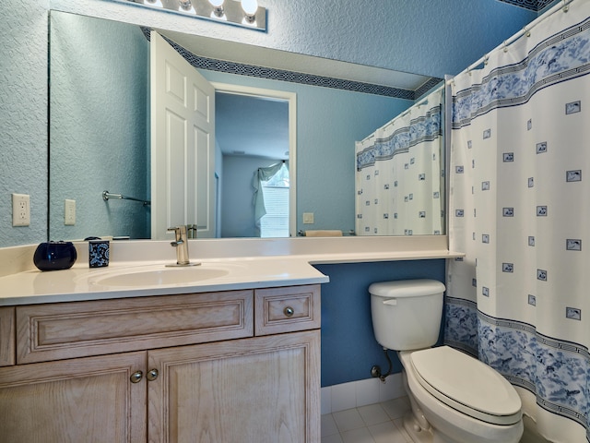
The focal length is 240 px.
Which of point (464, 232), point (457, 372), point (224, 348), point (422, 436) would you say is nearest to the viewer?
point (224, 348)

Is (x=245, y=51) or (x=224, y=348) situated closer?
(x=224, y=348)

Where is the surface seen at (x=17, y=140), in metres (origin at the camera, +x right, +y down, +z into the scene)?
(-1.02, -0.30, 0.89)

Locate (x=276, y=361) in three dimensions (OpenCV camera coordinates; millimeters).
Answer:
(-62, 458, 789)

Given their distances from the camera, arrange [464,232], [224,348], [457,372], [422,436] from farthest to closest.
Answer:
[464,232]
[422,436]
[457,372]
[224,348]

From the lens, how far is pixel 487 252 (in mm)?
1194

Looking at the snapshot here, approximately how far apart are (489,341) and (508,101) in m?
1.15

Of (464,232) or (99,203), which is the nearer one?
(99,203)

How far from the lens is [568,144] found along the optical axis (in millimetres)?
901

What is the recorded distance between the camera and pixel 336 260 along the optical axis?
3.76ft

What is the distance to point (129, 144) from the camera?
1.15 metres

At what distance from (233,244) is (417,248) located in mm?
1081

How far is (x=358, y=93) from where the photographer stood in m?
1.43

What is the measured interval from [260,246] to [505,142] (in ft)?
4.19

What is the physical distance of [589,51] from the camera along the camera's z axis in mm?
857

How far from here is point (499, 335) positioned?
1.15m

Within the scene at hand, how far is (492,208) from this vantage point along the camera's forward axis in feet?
3.81

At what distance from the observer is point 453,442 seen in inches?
36.9

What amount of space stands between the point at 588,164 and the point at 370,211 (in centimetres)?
84

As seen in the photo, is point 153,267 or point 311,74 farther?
point 311,74

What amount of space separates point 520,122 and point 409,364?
1.21m

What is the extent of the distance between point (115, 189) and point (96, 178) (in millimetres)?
87

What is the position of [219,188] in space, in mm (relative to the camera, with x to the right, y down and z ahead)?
(-381, -166, 1220)
